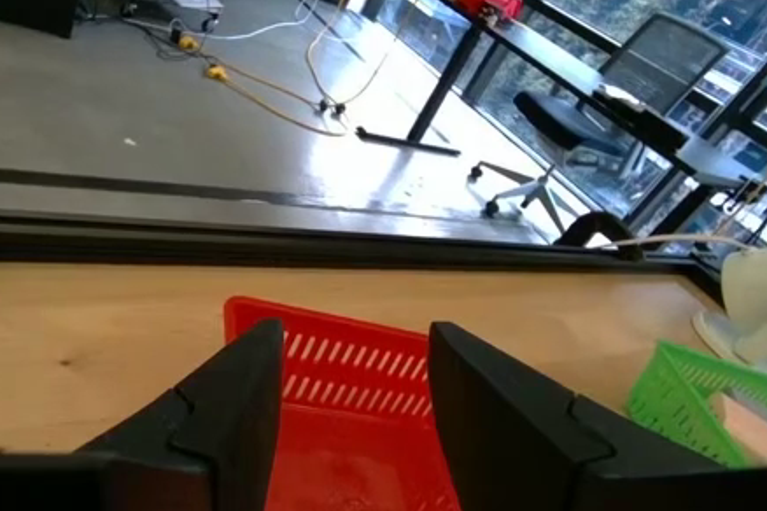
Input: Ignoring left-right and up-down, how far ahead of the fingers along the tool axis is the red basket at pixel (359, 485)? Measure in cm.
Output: ~12 cm
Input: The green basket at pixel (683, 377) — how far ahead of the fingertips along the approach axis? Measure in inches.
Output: ~9 in
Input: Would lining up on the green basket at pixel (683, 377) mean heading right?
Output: yes
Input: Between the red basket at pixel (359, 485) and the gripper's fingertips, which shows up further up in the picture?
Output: the gripper's fingertips
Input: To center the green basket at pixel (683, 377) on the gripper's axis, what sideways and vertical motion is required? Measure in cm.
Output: right by 25 cm and down by 16 cm
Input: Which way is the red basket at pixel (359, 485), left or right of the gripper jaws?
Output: right
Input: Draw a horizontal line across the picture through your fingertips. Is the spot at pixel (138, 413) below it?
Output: yes
